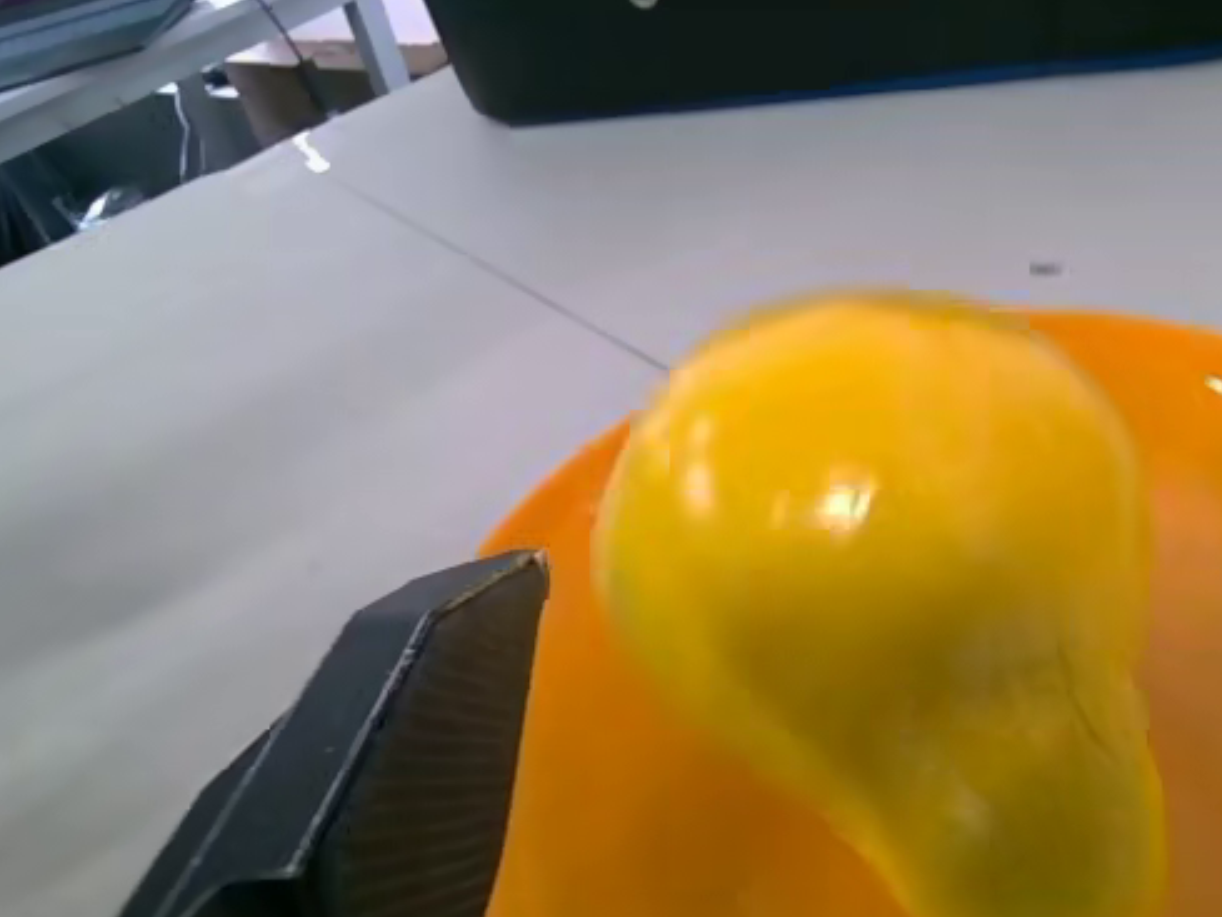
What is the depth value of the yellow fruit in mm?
106 millimetres
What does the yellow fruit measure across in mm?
80 millimetres
